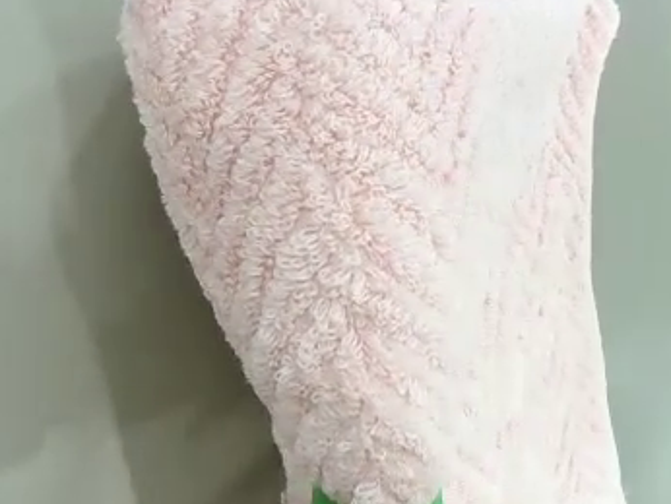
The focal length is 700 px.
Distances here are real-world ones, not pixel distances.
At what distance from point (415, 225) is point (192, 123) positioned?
4.9 centimetres

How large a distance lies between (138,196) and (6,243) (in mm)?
39

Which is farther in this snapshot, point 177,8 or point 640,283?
point 640,283

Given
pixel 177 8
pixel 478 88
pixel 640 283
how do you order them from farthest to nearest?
pixel 640 283 > pixel 478 88 > pixel 177 8

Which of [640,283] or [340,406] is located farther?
[640,283]

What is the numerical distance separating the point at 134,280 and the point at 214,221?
5.7 cm

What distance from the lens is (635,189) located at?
0.39 metres

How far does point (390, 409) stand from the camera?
136mm

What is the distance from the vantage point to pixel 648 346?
415 mm

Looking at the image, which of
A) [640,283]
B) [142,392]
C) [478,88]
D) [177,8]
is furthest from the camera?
[640,283]

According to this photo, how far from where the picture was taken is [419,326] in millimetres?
140

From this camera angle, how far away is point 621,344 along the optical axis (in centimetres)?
38.4

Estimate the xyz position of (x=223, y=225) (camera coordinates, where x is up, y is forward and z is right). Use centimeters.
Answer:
(0.5, 13.9, -2.2)

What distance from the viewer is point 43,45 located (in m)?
0.17

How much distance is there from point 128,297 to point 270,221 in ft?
0.22

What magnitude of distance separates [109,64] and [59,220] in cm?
4.4

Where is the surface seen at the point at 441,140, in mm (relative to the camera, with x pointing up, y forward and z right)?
(24, 149, 22)

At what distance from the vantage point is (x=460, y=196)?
0.501 feet

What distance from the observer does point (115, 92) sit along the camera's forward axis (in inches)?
7.10

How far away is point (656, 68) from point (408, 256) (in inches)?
14.22

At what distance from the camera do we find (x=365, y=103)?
5.50 inches

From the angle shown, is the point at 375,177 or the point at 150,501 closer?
the point at 375,177

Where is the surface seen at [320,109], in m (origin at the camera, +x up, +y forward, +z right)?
(0.028, 0.137, -0.003)
